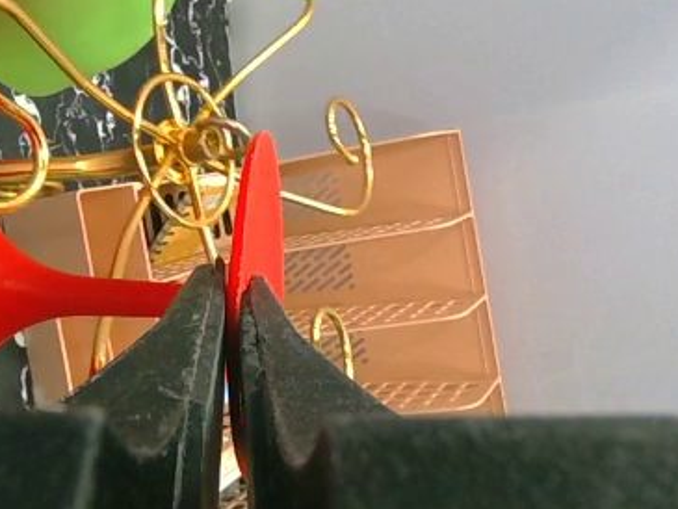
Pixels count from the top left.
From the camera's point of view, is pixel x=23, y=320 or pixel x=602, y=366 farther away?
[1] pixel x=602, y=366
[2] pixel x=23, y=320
1
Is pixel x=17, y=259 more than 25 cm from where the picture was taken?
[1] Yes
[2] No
2
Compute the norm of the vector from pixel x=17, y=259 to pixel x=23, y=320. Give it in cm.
1.4 cm
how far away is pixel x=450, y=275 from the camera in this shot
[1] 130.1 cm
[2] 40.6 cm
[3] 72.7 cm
3
